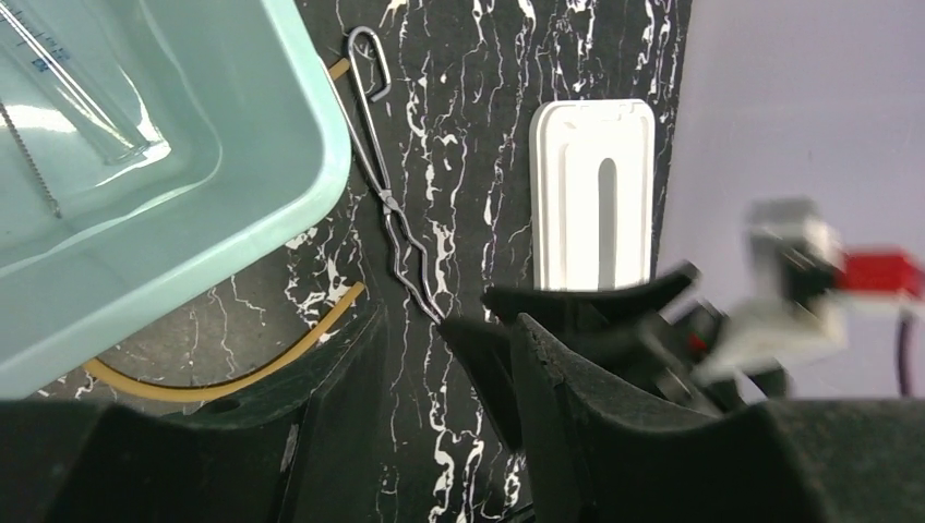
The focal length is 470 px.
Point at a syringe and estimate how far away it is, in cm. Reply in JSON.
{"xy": [29, 44], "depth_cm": 21.4}
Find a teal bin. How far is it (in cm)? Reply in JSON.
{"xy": [197, 73], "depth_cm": 21.0}
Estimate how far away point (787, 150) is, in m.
0.573
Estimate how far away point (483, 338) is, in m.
0.240
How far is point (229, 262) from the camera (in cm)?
15.6
